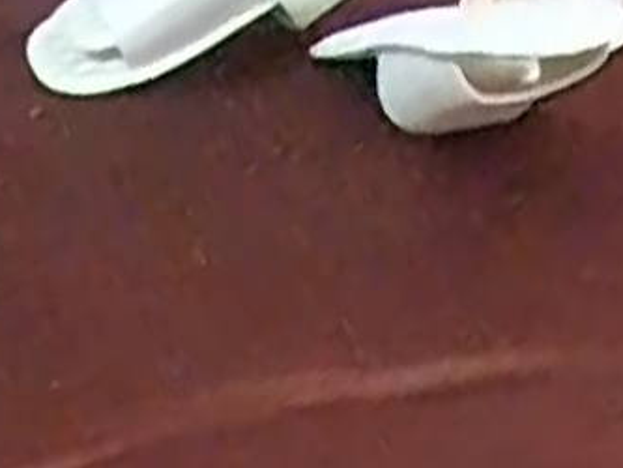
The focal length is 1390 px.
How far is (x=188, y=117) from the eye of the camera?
73.0 centimetres

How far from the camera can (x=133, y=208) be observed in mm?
775

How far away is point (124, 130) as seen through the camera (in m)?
0.743

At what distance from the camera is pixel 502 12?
78.4 centimetres

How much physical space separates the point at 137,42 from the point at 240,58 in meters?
0.058

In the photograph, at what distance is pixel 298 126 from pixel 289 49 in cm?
4.4

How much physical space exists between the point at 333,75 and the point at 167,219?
13.0cm

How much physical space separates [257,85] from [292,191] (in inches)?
3.22

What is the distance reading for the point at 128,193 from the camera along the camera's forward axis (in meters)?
0.768

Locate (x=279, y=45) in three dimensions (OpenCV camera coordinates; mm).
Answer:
(-17, -101, 744)

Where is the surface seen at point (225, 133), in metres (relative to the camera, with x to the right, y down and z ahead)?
(-0.047, -0.055, 0.756)

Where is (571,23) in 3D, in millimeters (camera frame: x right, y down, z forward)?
(149, -121, 802)

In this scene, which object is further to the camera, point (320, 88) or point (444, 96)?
point (320, 88)

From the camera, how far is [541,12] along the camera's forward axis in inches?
31.30

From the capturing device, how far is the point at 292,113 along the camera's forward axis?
0.759 metres

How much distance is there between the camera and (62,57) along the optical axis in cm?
72.7

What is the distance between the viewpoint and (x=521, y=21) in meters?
0.790

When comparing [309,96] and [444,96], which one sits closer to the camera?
[444,96]

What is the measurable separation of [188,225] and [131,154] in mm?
63

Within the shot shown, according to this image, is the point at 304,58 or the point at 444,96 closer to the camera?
the point at 444,96
